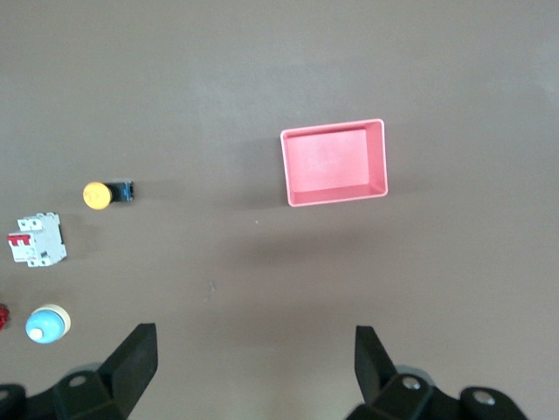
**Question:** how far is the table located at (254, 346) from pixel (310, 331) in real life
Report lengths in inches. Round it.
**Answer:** About 4 inches.

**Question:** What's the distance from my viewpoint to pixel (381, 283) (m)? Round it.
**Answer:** About 0.59 meters.

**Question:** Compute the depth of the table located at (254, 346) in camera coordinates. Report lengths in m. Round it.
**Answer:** About 0.61 meters.

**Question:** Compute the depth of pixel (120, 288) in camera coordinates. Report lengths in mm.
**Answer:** About 586 millimeters.

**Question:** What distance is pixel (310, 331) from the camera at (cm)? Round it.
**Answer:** About 60 centimeters.

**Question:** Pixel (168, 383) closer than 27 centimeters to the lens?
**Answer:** No.

